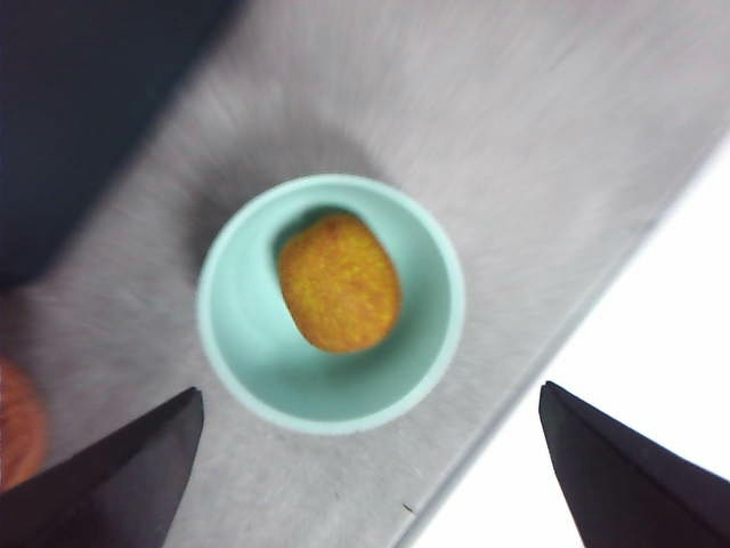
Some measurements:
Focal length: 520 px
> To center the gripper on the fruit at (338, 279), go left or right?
left
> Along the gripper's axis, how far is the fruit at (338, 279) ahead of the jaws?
around 129 mm
